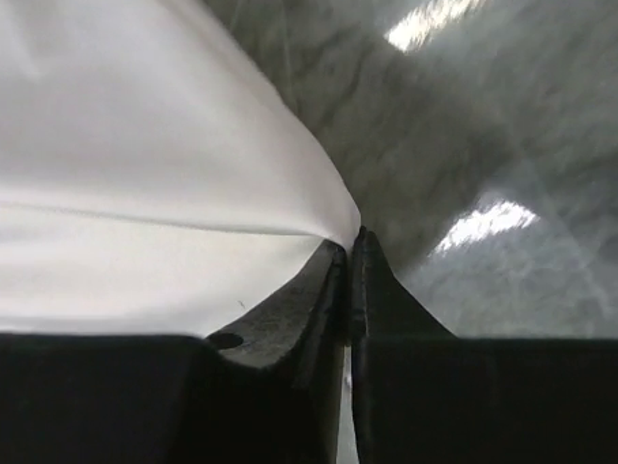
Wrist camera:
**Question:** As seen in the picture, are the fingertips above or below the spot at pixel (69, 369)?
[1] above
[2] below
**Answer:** [1] above

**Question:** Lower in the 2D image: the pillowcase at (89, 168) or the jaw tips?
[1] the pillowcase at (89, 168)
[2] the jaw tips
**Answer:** [2] the jaw tips

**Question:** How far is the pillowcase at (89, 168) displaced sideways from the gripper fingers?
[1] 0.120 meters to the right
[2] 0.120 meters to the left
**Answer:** [2] 0.120 meters to the left

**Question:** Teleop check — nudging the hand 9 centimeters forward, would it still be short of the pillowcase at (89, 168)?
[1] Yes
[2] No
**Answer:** [2] No

